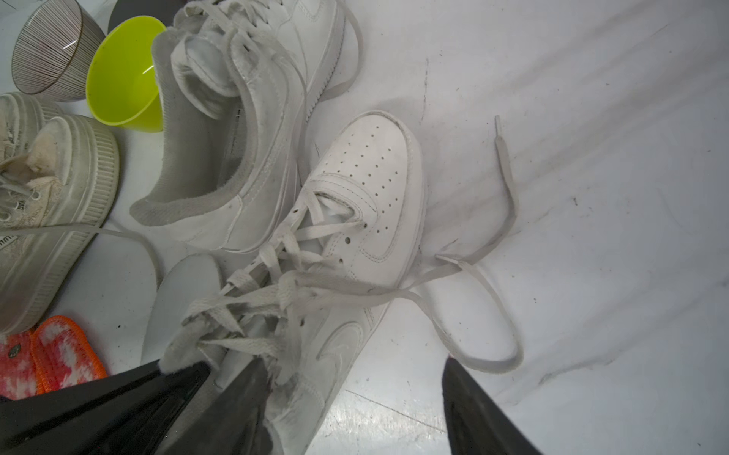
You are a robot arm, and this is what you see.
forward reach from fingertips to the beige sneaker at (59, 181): 19.6 centimetres
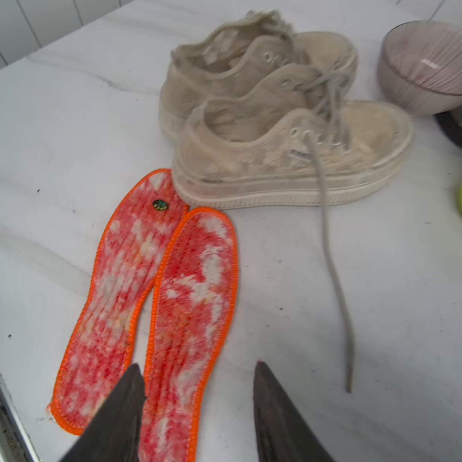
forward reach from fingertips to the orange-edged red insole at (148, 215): 18.9 centimetres
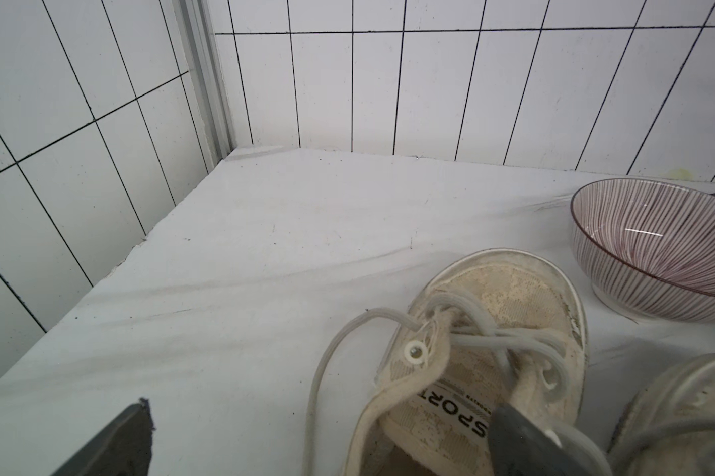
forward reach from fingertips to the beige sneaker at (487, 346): 3.2 centimetres
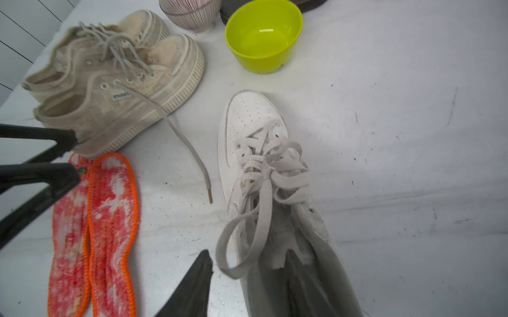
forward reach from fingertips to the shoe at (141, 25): 33.2 centimetres
